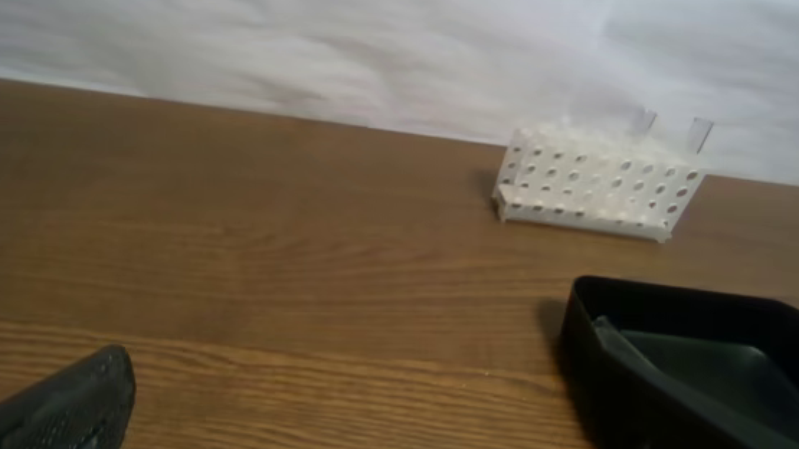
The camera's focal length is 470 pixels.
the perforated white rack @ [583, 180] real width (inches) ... 3.8
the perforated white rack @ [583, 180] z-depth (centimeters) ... 46.4
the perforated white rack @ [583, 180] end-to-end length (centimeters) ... 19.1
